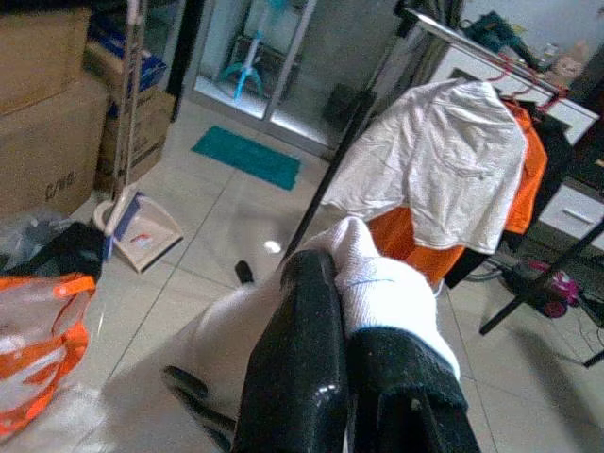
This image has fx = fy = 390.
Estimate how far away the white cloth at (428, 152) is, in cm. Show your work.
Real span ≈ 41.6 cm
Endpoints: (370, 127), (516, 191)
Span in the image = √((516 - 370)² + (191 - 127)²) = 159 px
Distance from the camera = focal length × real span / span in the image = 390 × 41.6 / 159 = 102.0 cm
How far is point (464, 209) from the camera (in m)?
1.050
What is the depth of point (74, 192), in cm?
111.9
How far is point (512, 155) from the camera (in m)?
0.979
